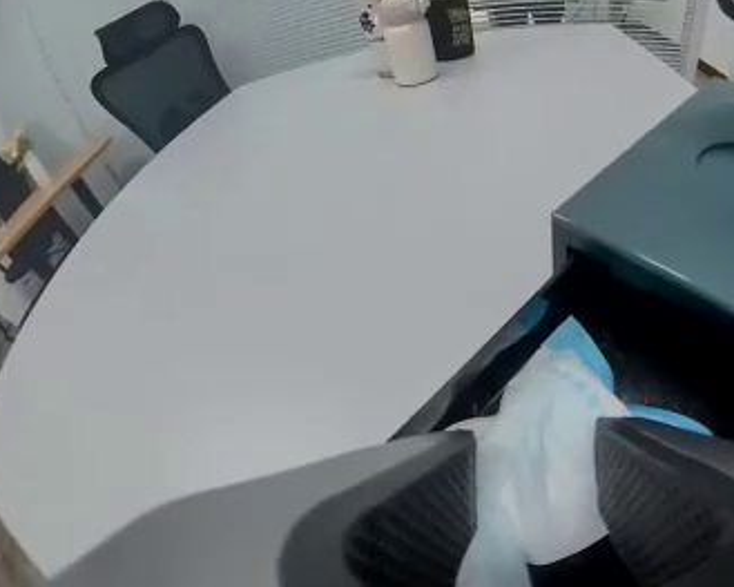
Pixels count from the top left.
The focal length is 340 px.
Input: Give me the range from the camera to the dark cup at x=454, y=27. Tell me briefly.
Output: Approximately 45.7 centimeters.
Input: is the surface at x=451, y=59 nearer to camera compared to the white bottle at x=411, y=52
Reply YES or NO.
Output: NO.
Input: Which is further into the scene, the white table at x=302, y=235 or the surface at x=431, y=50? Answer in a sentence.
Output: The surface at x=431, y=50 is more distant.
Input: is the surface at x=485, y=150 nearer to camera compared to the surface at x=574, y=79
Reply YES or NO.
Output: YES.
